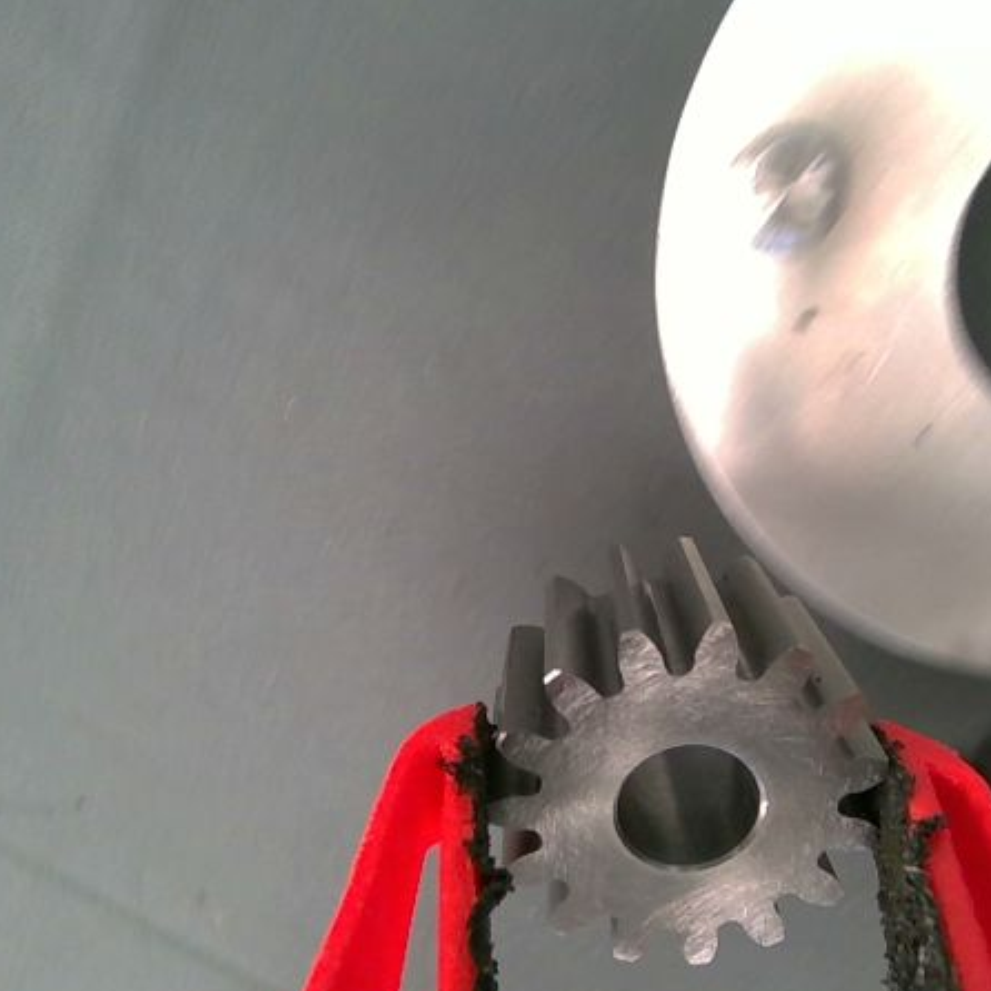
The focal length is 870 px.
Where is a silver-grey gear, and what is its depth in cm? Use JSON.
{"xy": [683, 714], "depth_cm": 8.5}
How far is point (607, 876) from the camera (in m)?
0.089
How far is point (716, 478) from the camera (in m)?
0.144
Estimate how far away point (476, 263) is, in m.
0.141
